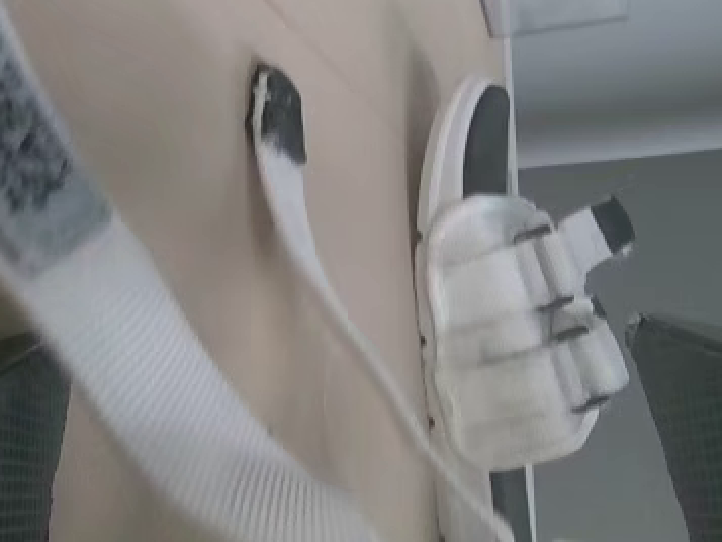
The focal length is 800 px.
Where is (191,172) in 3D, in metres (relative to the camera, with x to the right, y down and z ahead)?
(-0.030, -0.017, 0.140)

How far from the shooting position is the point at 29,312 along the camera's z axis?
3.19 inches

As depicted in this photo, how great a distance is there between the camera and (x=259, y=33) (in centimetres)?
17.8

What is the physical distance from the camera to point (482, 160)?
0.31 m

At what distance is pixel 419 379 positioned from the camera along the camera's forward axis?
0.991 feet

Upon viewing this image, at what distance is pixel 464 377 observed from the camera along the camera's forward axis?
306 mm

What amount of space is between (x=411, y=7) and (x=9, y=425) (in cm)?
31.4

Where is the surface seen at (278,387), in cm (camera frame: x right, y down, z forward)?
(-1.7, 2.5, 16.7)

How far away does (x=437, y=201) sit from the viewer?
30.3cm

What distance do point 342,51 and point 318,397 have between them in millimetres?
112

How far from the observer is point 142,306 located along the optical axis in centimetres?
9.3

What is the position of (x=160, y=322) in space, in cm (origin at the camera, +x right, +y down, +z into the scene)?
(-2.4, 0.6, 9.6)

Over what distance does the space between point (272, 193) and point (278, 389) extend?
0.135 feet

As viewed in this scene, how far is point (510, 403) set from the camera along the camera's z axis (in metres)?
0.30

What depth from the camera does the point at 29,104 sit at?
0.276ft
